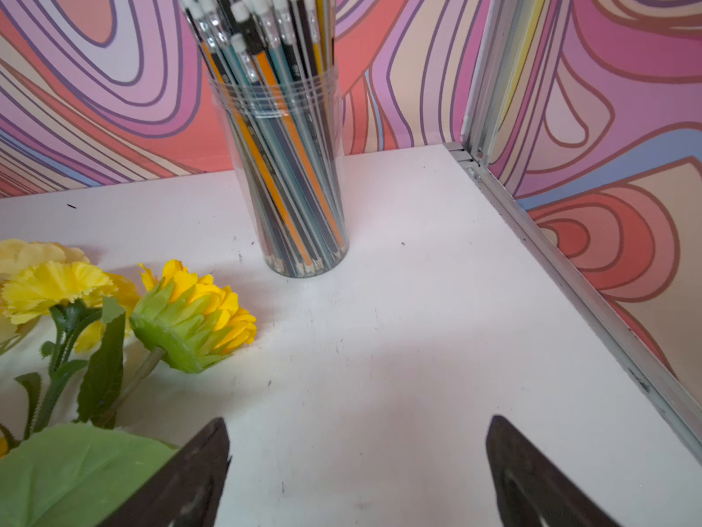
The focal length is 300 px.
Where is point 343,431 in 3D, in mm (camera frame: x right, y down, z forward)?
(-4, 98, 187)

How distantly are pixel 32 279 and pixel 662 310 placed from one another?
19.08 inches

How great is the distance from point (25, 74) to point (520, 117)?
576mm

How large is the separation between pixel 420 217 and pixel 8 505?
0.326 meters

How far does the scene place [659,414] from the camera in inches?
7.34

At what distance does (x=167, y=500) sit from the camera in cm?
6.3

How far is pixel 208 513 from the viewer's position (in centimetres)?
7.9

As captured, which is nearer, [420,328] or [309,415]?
[309,415]

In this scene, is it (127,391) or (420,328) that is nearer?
(127,391)

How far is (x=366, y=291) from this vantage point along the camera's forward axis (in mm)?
258

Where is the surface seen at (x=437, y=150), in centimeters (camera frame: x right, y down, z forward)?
(12.1, -14.7, 41.0)

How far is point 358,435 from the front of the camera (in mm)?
186

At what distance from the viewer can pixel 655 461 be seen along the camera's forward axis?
0.169 metres

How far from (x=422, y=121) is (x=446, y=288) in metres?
0.274

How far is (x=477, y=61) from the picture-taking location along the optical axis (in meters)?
0.390

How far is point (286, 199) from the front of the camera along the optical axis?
219 millimetres

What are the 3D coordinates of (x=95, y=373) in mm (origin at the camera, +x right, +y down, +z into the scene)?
(-145, 59, 176)

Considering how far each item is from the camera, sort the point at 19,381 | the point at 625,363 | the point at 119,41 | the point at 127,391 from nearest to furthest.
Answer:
1. the point at 127,391
2. the point at 19,381
3. the point at 625,363
4. the point at 119,41

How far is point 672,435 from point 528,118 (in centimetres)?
32.5

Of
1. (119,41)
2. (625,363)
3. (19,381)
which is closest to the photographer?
(19,381)

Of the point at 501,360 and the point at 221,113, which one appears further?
the point at 501,360

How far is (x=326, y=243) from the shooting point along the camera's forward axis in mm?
257

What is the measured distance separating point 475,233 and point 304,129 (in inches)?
7.86
